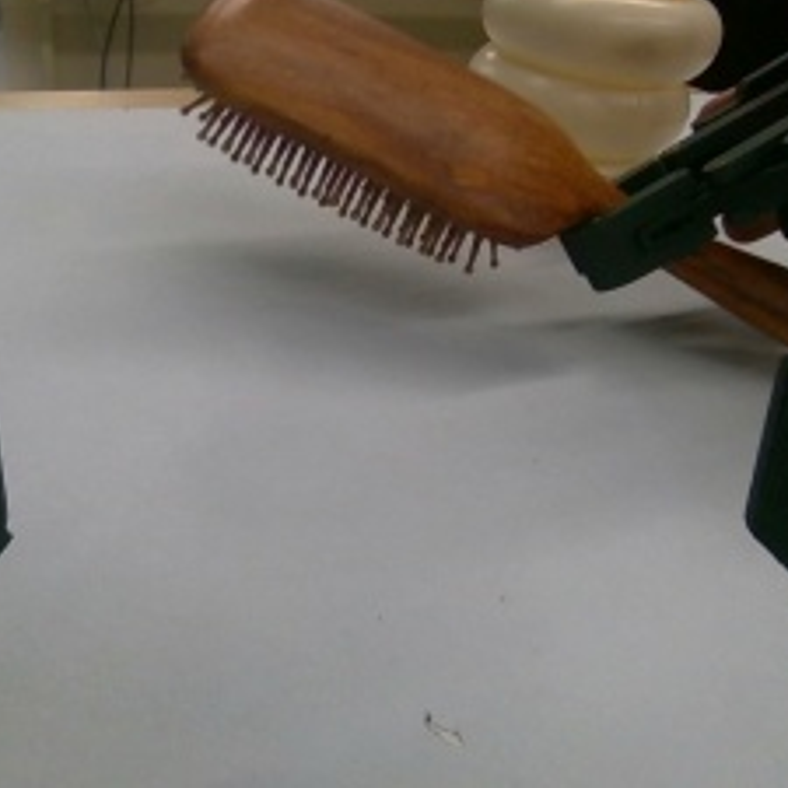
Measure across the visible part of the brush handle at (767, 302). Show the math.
Real span ≈ 2.1 cm
Edge pixels: (756, 326), (786, 266)
Span in pixels = √((786 - 756)² + (326 - 266)²) = 67 px
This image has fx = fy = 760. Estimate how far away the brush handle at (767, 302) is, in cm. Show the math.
Distance from the camera = focal length · real span / span in pixels = 760 · 2.1 / 67 = 23.8 cm
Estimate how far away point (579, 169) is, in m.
0.235
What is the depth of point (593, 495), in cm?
20.5
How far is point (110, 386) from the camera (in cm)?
21.7
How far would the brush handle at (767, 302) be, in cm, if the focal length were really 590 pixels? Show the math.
Distance from the camera = focal length · real span / span in pixels = 590 · 2.1 / 67 = 18.5 cm
